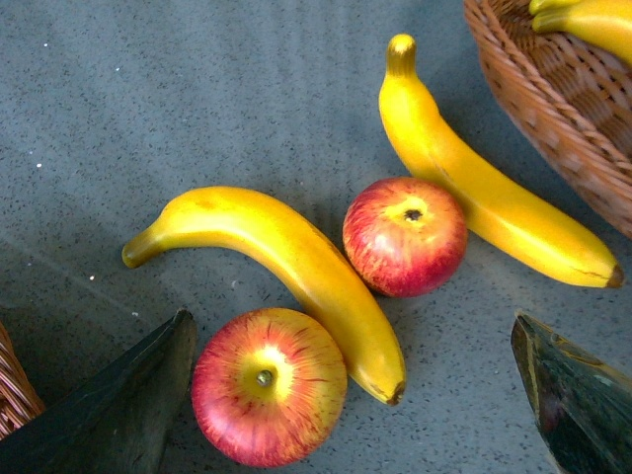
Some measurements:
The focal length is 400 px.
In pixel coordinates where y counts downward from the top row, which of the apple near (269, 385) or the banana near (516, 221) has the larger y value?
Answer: The apple.
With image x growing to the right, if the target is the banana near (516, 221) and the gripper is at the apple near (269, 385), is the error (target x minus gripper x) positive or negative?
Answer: Positive.
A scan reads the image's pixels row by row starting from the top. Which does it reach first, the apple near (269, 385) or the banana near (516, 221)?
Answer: The banana.
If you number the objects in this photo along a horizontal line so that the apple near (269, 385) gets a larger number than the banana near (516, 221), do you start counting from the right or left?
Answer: Right.
